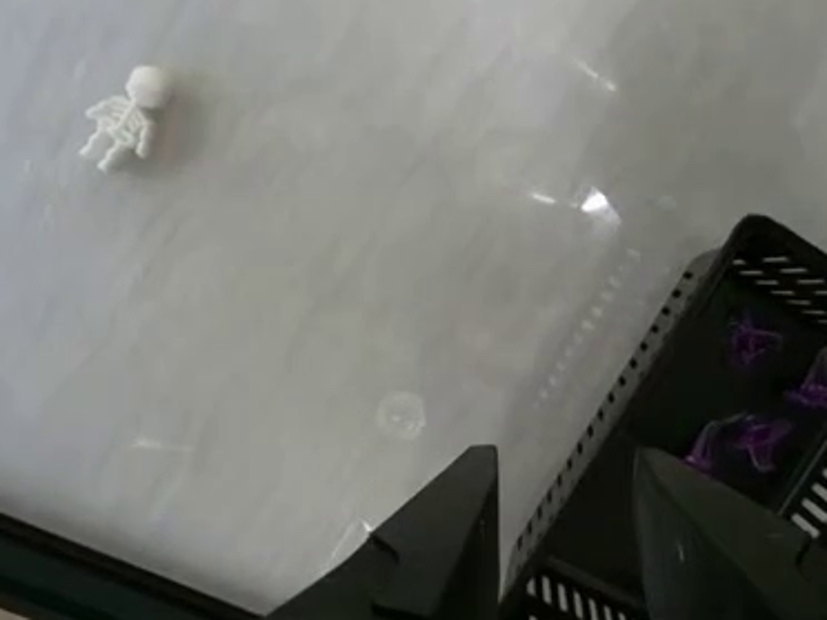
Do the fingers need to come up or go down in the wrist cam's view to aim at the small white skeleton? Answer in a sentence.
In the wrist camera frame, the gripper points at the small white skeleton by going up.
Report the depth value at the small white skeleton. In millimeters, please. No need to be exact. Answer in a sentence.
The z-distance from the camera to the small white skeleton is 219 mm.
